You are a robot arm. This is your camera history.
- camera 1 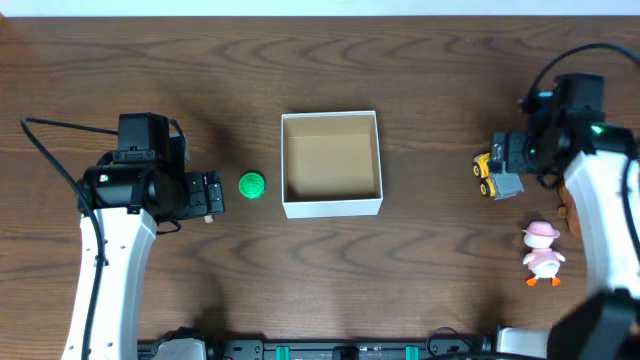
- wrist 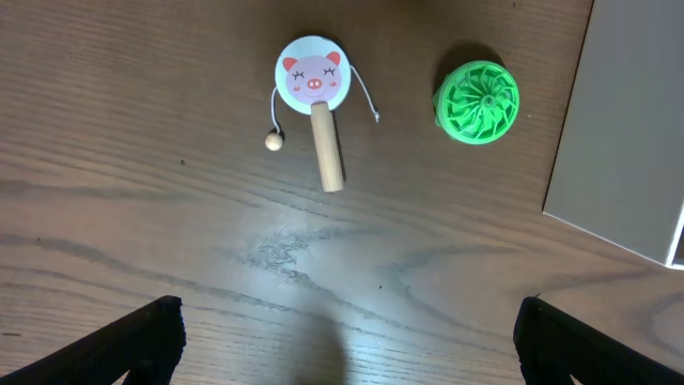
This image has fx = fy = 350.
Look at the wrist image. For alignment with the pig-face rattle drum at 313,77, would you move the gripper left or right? left
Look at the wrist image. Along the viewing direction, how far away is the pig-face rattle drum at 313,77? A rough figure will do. roughly 23 cm
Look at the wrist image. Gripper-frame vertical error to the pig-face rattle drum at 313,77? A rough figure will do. up 4 cm
